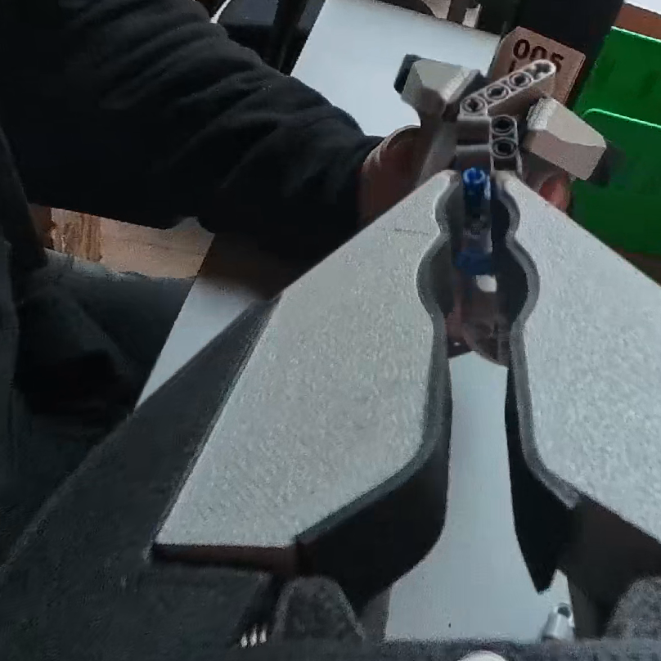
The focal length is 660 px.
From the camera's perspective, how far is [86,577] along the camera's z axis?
72 millimetres

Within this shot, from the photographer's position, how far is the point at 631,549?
0.063 m

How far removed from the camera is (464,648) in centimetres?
5.5

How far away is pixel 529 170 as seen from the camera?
7.50 inches

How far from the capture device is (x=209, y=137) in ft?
1.165

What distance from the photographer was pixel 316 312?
0.318 feet
